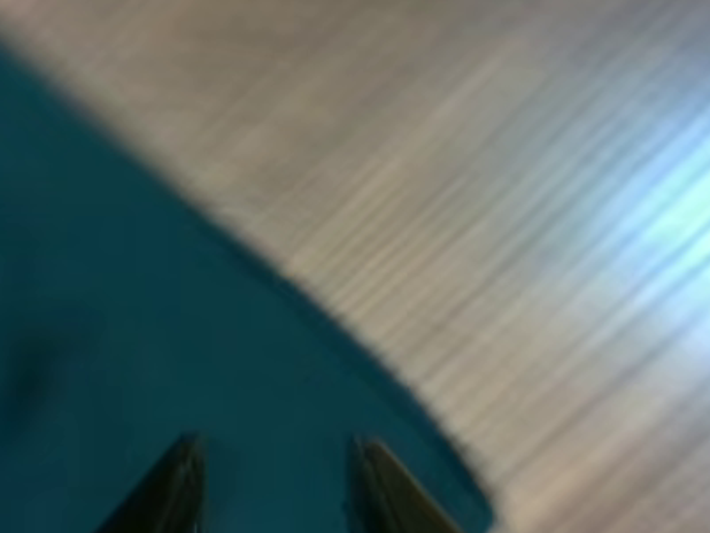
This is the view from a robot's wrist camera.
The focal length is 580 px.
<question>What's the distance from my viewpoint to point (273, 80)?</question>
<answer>about 17.3 centimeters</answer>
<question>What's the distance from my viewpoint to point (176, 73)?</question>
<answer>about 17.0 centimeters</answer>
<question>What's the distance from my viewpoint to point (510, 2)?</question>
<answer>about 17.4 centimeters</answer>
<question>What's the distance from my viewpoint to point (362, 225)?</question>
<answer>about 18.2 centimeters</answer>
